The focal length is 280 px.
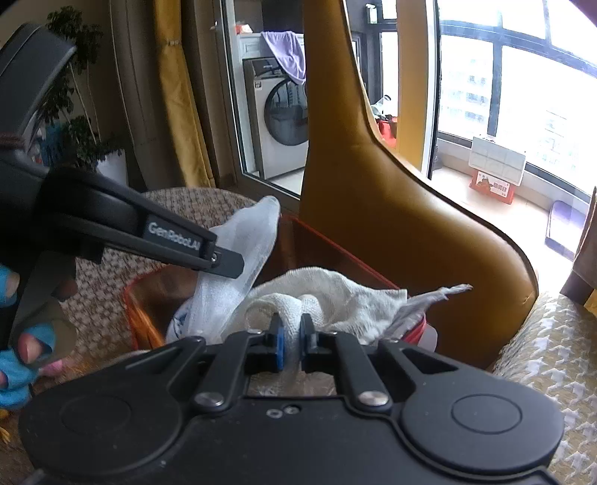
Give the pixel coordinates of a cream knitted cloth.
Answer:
(336,294)

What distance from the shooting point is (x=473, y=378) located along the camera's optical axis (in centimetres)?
6.2

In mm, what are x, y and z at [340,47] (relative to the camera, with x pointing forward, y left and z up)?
(458, -99, 436)

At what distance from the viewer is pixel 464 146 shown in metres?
1.669

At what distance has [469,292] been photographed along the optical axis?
399mm

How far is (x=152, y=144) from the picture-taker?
140.3 centimetres

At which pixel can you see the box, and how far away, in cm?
[336, 254], 23.5 cm

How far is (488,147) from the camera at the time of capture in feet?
4.428

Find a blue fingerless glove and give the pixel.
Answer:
(15, 372)

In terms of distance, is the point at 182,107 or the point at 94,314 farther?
the point at 182,107

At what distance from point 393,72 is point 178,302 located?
99.31 inches

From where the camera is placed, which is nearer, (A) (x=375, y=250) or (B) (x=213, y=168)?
(A) (x=375, y=250)

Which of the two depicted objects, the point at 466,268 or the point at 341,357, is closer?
the point at 341,357

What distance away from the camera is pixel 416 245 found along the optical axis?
0.470 m

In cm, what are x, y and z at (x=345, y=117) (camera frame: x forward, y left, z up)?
(53.9, -11.2, 29.5)

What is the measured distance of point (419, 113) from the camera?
1.962 feet

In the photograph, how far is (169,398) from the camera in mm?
58

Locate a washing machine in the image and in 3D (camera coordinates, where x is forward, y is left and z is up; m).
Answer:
[276, 123], at (1.576, 0.103, 0.809)

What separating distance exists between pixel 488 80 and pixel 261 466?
2.240 metres

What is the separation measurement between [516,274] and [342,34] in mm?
571

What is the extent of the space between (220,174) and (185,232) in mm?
1551
